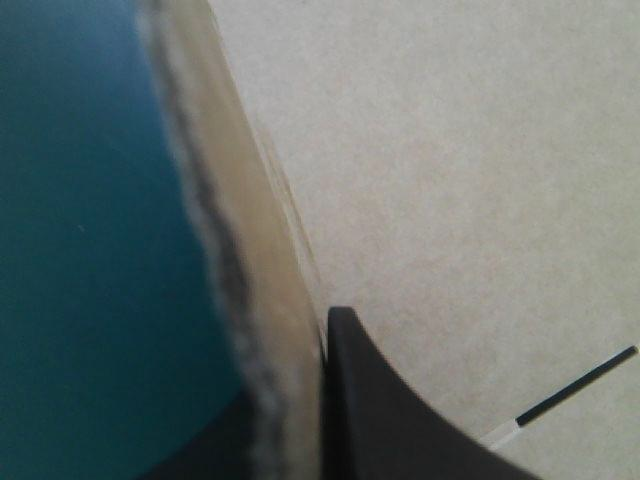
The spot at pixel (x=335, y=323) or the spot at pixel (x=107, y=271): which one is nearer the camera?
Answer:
the spot at pixel (x=335, y=323)
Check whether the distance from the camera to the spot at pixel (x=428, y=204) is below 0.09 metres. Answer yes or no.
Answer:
no
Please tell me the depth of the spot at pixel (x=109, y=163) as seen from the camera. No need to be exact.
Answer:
about 0.18 metres
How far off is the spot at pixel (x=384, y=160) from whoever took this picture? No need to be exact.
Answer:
about 0.18 metres
